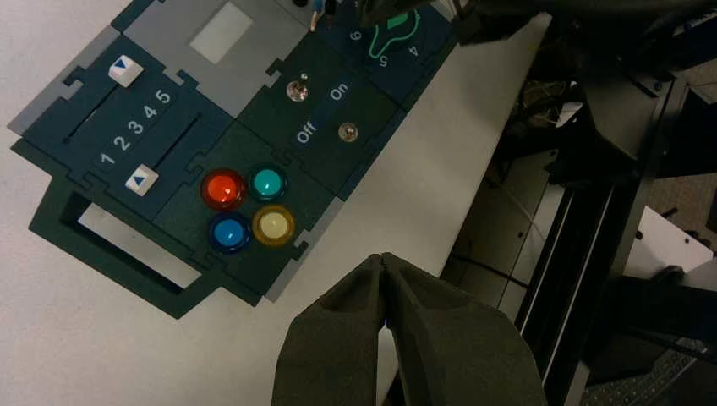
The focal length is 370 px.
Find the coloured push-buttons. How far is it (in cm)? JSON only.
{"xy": [271, 223], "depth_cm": 28.4}
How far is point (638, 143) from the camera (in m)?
0.383
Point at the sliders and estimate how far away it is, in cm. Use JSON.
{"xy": [123, 71], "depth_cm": 25.4}
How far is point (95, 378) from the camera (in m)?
0.329
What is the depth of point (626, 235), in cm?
37.8
